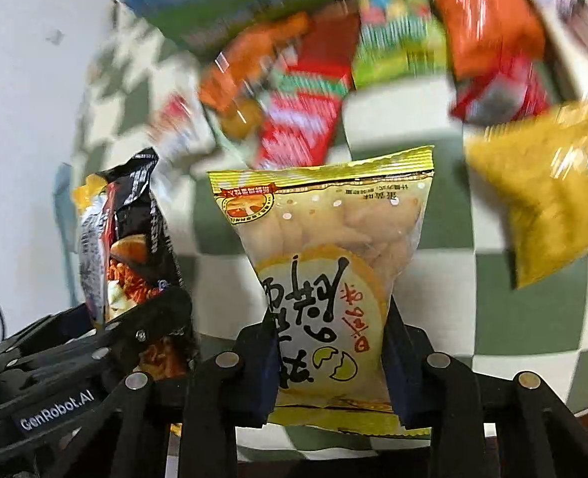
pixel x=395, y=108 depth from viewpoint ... 18 centimetres.
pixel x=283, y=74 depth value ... 22 centimetres.
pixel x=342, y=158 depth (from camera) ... 20 centimetres.
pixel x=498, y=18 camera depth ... 13 centimetres.
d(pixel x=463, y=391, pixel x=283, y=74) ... 24 centimetres.
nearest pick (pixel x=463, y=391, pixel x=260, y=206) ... Pixel x=463, y=391.
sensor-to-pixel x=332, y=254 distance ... 9 centimetres.
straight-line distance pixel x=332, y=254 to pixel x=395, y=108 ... 14 centimetres.
